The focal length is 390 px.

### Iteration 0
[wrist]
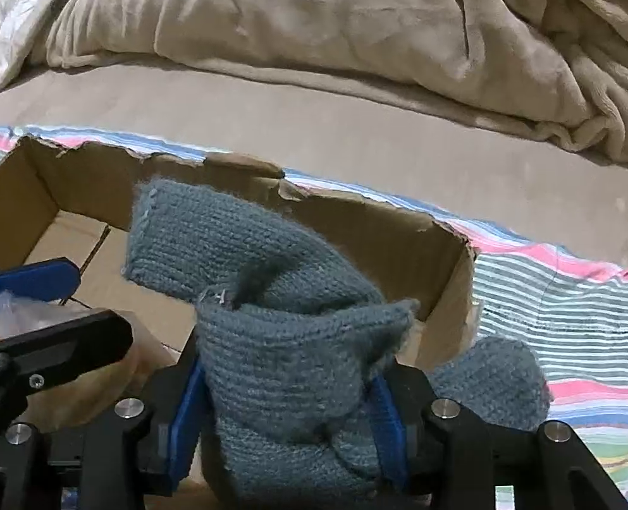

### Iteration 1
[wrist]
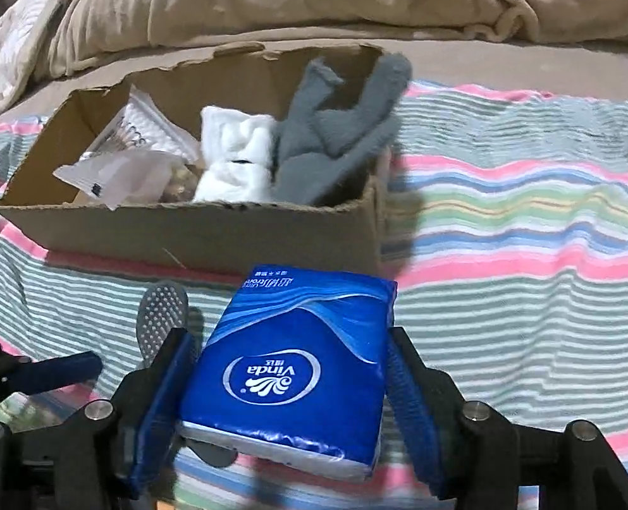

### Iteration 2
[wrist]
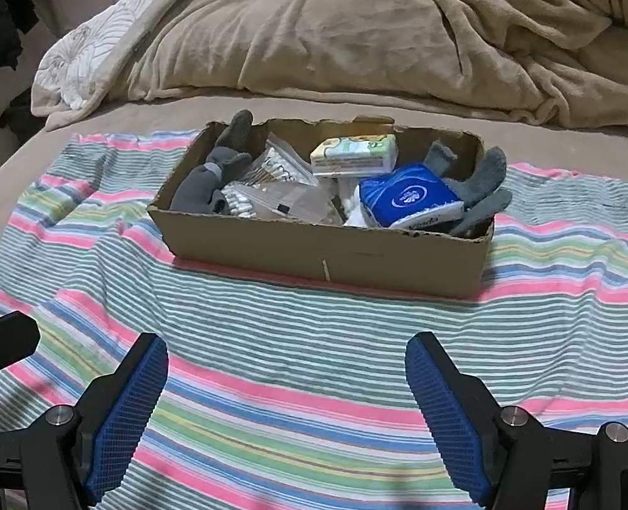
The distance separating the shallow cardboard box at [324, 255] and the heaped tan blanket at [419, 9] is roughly 39.3 cm.
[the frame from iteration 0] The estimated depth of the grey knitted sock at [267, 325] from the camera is 9.0 cm.
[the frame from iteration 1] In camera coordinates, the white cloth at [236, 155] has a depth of 21.3 cm.
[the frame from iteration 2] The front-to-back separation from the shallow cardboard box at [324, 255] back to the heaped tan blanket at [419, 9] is 16.5 cm.
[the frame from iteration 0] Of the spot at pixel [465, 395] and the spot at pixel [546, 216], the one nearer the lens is the spot at pixel [465, 395].
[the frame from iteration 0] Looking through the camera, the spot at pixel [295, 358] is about 8.7 cm away.
